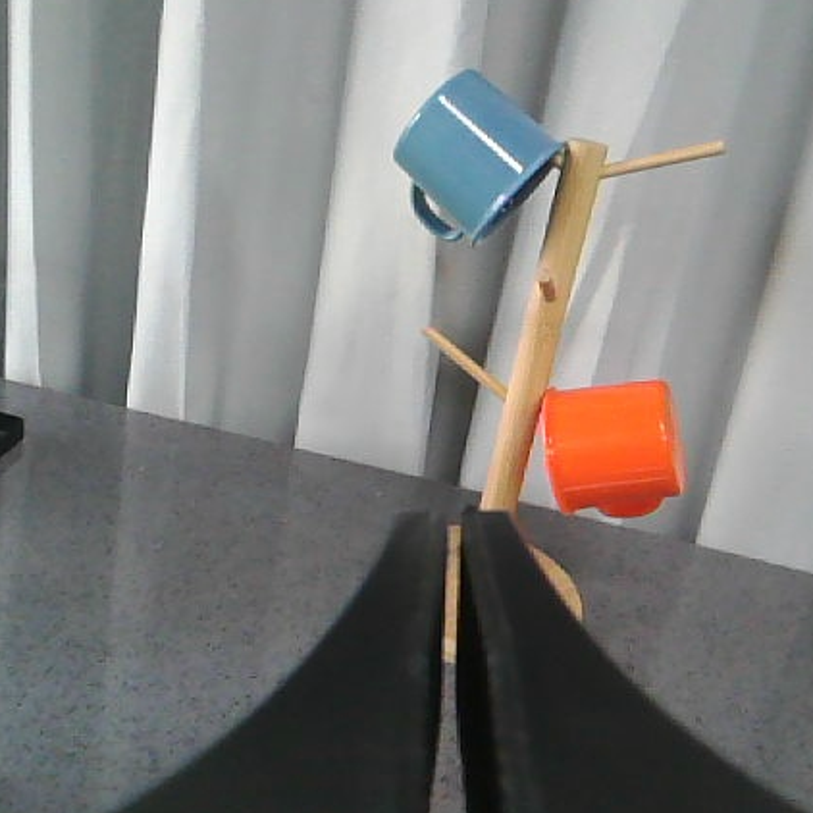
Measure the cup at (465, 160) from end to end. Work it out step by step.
Physical span ≈ 7.0 cm
Endpoints: (413, 115), (516, 205)
Span in pixels = √((516 − 413)² + (205 − 115)²) = 137 px
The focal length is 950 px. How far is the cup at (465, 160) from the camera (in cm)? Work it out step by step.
Depth = focal length × physical span ÷ span in pixels = 950 × 7.0 ÷ 137 = 48.5 cm
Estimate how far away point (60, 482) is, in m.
0.62
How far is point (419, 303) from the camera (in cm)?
67.2
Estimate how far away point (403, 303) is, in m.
0.68
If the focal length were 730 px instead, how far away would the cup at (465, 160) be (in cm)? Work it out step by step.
Depth = focal length × physical span ÷ span in pixels = 730 × 7.0 ÷ 137 = 37.3 cm
